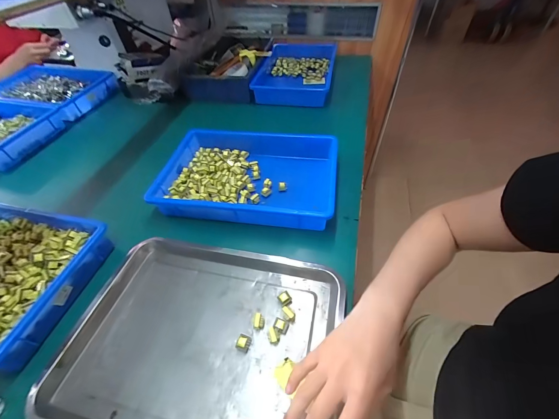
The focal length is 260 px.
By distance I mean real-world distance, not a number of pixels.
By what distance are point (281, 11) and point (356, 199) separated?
0.86m

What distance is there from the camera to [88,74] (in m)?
0.92

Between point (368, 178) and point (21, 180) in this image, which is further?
point (368, 178)

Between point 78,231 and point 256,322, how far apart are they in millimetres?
379

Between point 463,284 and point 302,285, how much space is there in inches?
12.46

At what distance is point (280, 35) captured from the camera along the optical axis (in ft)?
3.56

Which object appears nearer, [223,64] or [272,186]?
[272,186]

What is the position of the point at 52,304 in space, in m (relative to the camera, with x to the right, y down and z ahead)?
(-0.349, 0.146, 0.393)

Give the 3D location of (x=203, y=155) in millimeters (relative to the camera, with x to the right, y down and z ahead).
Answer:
(-190, -134, 637)

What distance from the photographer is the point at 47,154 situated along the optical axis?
0.82m

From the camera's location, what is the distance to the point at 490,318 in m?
0.45

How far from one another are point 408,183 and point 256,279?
154.7 cm

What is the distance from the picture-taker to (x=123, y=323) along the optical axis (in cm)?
39.8

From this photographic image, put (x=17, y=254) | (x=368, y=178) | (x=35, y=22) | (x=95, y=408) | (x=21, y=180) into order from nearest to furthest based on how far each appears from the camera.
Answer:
1. (x=95, y=408)
2. (x=17, y=254)
3. (x=35, y=22)
4. (x=21, y=180)
5. (x=368, y=178)

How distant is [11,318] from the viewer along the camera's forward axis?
385mm

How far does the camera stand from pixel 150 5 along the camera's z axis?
98.5 centimetres

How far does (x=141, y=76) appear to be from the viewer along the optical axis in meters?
0.84

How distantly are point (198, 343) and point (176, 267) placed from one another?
141 millimetres

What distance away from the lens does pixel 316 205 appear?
0.52 metres

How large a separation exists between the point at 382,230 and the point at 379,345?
5.128ft

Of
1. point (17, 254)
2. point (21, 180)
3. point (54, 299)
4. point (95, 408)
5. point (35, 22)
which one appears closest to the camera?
point (95, 408)

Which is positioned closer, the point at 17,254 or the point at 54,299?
the point at 54,299

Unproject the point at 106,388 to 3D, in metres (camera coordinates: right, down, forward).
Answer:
(-0.233, 0.241, 0.345)
